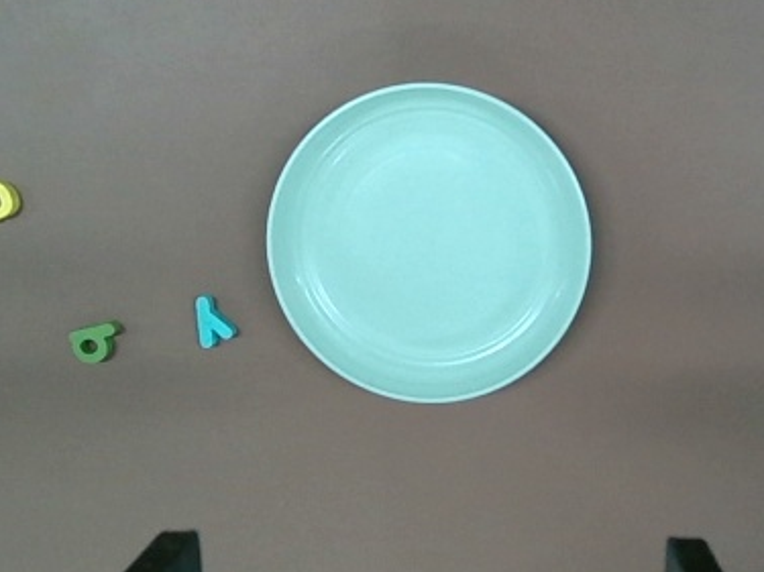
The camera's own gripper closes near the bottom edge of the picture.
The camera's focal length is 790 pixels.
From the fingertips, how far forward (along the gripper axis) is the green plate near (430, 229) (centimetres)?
34.4 cm.
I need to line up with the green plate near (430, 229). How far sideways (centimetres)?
Left: 2.5 cm.
